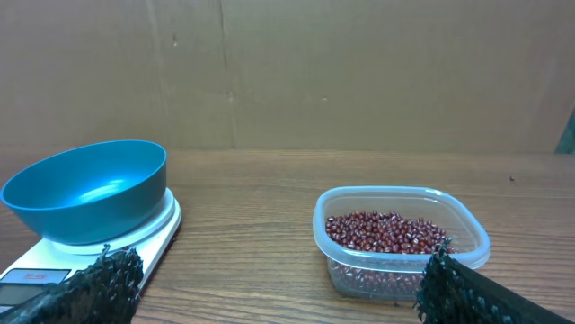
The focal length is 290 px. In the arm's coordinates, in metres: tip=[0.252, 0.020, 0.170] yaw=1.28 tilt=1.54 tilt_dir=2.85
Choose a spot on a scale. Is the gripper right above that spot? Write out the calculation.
Scale: at (154, 236)
Spot straight below the gripper: below the picture
Offset right in the picture ≈ -0.163 m
Offset up in the picture ≈ 0.202 m
Picture right, in the arm's axes = (cos(yaw), sin(yaw)) = (cos(1.28), sin(1.28)) = (0.287, 0.958)
Picture up, in the arm's axes = (-sin(yaw), cos(yaw)) = (-0.958, 0.287)
Move = offset right * picture right + offset up * picture up = -0.163 * (0.287, 0.958) + 0.202 * (-0.958, 0.287) = (-0.240, -0.098) m
Target = tip + move = (0.252, 0.020) + (-0.240, -0.098) = (0.012, -0.078) m
Length of the move = sqrt((-0.240)^2 + (-0.098)^2) = 0.259 m
Lined up (within 0.02 m)? 0.259 >= 0.02, so no
